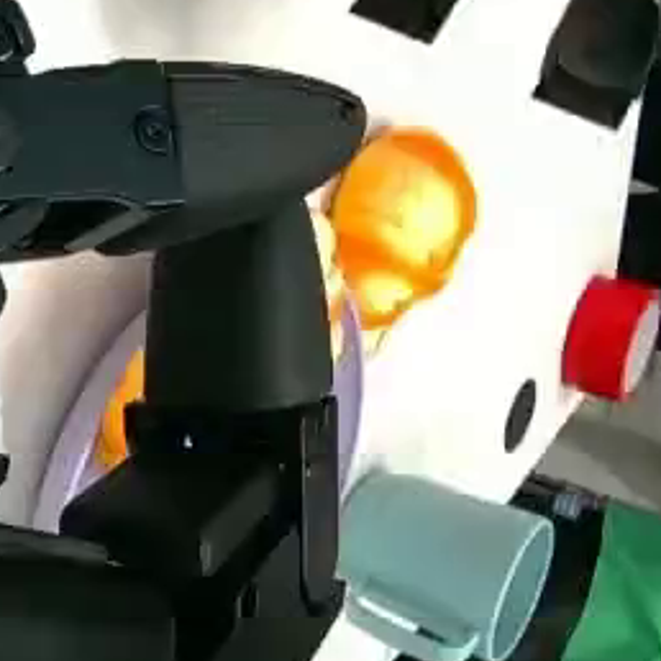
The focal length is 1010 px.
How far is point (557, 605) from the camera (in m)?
1.12
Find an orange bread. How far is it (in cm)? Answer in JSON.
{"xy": [393, 216], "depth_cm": 42.9}
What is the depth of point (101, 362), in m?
0.34
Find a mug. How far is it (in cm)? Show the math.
Position in the image: (444, 572)
Edge pixels: (409, 655), (459, 493)
Size in the image = √((459 - 409)² + (655 - 493)²) = 170 px
Actual size ≈ 8.8 cm
Depth = focal length · actual size / size in the image = 1010 · 8.8 / 170 = 52.3 cm
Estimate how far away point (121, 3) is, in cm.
30.2
